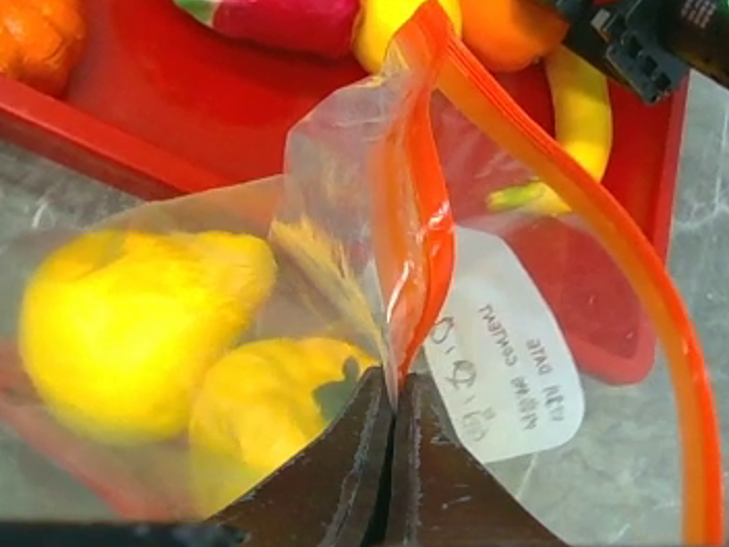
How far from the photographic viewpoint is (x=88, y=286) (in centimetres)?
29.4

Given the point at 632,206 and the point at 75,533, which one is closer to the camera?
the point at 75,533

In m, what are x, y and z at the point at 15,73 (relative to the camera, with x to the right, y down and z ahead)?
(-0.141, -0.081, 0.344)

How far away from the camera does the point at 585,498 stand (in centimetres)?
47.9

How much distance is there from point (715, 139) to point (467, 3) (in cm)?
26.3

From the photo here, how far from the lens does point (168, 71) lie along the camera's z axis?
42.0 centimetres

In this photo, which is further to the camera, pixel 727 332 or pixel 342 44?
pixel 727 332

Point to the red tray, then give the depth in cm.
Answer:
(191, 123), 41.9 cm

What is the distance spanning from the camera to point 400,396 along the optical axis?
12.7 centimetres

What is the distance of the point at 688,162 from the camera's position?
597 millimetres

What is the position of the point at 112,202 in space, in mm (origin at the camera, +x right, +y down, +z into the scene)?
(-119, -34, 398)

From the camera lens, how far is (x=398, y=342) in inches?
5.52

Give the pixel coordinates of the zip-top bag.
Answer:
(491, 382)

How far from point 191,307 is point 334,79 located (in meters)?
0.213

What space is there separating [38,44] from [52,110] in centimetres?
4.5

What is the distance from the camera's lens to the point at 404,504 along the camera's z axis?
3.37 inches

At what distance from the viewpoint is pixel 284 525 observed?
0.259 ft

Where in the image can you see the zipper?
[690,413]

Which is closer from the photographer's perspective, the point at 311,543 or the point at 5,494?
the point at 311,543

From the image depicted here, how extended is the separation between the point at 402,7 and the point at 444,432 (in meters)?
0.356
